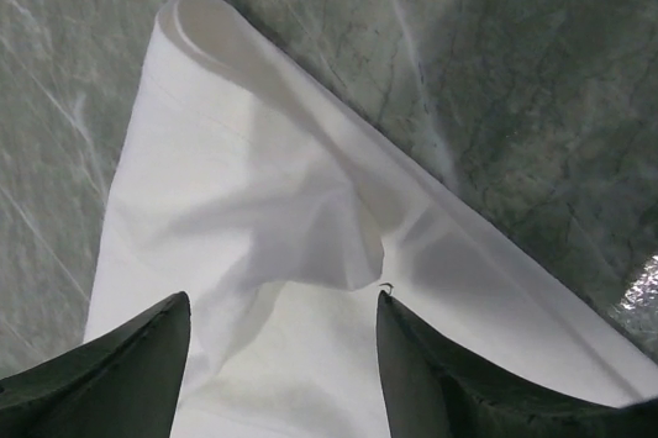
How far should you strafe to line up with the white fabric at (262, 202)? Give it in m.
0.008m left, approximately.
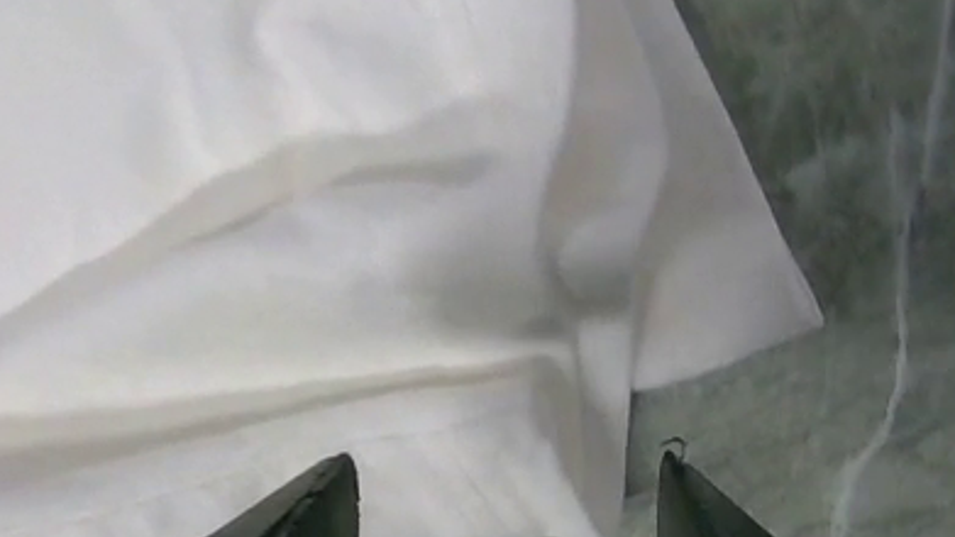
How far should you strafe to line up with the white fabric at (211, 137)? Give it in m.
0.056m left, approximately.
